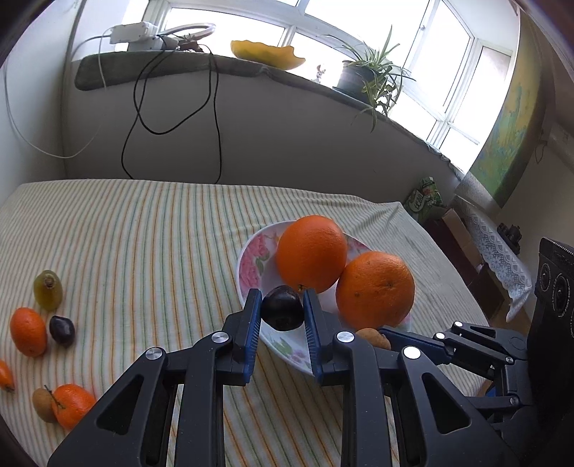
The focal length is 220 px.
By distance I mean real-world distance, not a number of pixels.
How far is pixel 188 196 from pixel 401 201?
859mm

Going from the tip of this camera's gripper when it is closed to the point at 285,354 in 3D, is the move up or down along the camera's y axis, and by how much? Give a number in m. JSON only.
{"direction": "down", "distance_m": 0.040}

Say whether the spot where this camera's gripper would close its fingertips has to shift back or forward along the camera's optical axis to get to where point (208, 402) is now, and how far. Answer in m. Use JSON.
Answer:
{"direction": "back", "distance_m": 0.084}

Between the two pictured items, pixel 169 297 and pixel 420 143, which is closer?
pixel 169 297

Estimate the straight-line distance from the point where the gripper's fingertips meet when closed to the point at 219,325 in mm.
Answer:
70

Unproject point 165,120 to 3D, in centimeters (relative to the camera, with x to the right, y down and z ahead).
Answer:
(-24.7, -24.8, 36.6)

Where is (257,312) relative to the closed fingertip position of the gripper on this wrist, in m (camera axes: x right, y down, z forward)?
(-0.012, 0.001, -0.029)

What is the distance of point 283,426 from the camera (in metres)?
0.11

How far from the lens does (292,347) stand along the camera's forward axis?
142 mm

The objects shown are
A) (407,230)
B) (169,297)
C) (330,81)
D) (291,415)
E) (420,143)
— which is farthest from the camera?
(330,81)

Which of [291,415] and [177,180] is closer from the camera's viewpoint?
[291,415]

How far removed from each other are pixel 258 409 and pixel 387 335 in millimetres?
102

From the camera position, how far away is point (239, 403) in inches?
4.66

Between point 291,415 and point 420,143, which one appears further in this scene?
point 420,143

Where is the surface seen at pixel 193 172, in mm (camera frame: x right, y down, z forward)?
(-216, -158, 484)

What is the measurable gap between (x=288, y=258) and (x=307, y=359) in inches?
3.22

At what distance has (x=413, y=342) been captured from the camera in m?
0.11

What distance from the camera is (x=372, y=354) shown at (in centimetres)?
6.7

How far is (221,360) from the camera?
0.227 ft

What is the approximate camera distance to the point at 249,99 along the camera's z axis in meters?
0.41

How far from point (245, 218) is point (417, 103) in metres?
1.89

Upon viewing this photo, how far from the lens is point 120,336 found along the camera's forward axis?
0.400ft

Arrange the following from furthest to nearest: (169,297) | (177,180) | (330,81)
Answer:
(330,81)
(177,180)
(169,297)

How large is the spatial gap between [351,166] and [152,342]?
25.82 inches

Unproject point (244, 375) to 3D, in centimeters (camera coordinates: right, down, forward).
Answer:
(-1.3, 4.7, 6.5)

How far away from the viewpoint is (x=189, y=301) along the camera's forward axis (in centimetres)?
16.9

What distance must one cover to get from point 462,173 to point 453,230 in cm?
42.3
